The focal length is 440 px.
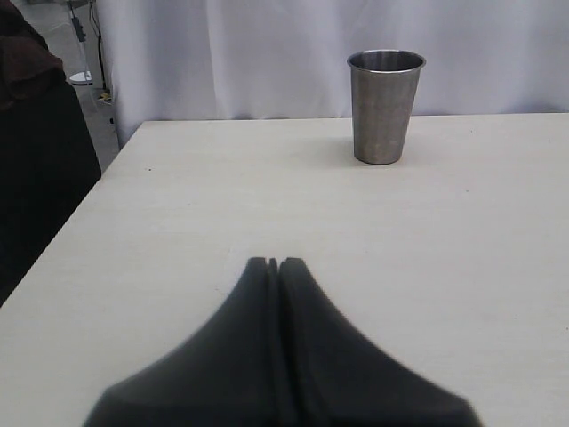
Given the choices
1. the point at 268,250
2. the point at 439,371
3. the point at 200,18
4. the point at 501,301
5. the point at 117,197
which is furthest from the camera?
the point at 200,18

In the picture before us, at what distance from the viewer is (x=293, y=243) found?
0.43m

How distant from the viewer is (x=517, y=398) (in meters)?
0.28

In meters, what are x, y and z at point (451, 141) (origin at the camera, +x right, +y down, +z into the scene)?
(0.229, -0.070, 0.600)

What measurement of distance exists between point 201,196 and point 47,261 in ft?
0.55

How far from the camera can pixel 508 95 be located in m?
0.67

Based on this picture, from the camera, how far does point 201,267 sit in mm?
403

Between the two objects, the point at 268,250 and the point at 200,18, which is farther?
the point at 200,18

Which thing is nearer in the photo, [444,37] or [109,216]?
[109,216]

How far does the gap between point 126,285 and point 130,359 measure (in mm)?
82

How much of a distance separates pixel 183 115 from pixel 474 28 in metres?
0.44

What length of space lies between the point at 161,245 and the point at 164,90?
0.32m

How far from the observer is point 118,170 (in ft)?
1.87

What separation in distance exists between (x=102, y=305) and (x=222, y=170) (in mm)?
236

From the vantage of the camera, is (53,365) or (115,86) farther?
(115,86)

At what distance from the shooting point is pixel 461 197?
483mm

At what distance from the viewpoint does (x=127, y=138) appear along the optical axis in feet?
2.28

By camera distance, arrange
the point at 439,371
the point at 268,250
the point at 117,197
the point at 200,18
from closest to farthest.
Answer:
1. the point at 439,371
2. the point at 268,250
3. the point at 117,197
4. the point at 200,18

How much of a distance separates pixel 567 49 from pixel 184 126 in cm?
57.1

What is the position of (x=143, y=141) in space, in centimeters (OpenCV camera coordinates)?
(-20.2, -7.5, 63.8)

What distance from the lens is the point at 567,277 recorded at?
0.38m

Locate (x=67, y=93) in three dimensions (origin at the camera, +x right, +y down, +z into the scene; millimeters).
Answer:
(-248, -114, 507)

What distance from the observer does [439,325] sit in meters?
0.34
